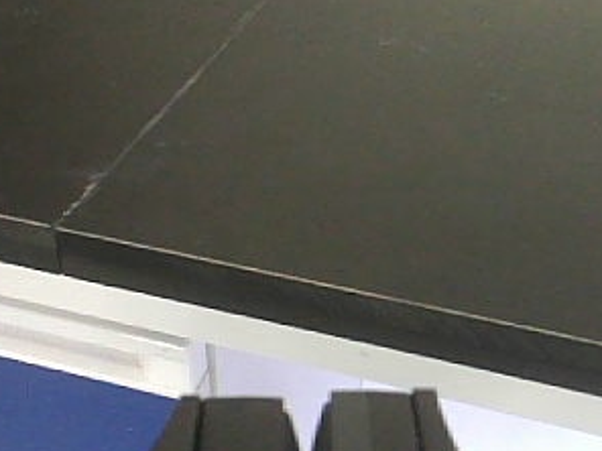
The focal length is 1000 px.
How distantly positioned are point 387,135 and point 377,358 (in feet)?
0.395

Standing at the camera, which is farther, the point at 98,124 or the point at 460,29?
the point at 460,29

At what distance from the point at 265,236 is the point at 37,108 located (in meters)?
0.154

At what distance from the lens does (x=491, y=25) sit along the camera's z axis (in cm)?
55.9

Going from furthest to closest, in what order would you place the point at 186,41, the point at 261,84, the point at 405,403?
the point at 186,41, the point at 261,84, the point at 405,403

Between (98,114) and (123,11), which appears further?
(123,11)

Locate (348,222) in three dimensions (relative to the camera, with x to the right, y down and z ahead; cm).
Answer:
(2.0, -0.1, 40.8)

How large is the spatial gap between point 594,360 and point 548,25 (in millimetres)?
262

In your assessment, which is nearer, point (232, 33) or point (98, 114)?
point (98, 114)

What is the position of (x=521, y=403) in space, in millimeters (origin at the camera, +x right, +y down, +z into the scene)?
(82, 66, 375)

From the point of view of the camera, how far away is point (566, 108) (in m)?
0.481

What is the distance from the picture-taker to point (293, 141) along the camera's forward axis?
45.9 centimetres

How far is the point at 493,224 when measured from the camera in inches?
15.96

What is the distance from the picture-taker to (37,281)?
1.409ft

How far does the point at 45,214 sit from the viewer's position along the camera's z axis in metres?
0.415

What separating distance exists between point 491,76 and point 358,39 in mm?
78

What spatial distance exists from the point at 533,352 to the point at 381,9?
27.9cm

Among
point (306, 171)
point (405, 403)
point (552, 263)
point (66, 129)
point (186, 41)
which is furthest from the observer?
point (186, 41)

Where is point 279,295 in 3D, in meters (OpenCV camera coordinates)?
(-0.008, 0.027, 0.387)

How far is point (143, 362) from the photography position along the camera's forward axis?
1.534 feet

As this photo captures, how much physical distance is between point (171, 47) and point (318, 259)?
200 millimetres

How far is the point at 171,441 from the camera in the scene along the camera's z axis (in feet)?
0.341

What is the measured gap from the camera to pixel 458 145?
0.456m
